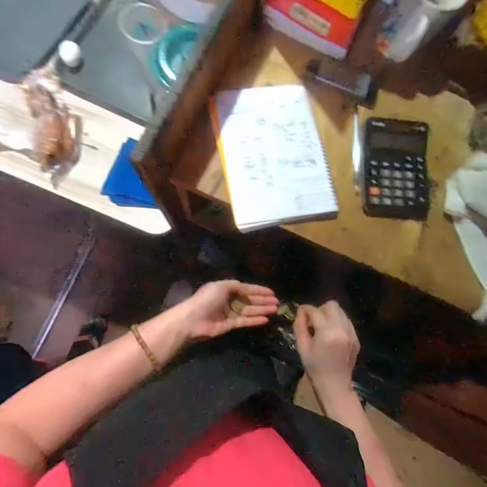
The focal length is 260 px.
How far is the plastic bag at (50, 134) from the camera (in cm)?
60.6
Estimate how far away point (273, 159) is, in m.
0.366
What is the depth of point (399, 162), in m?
0.383
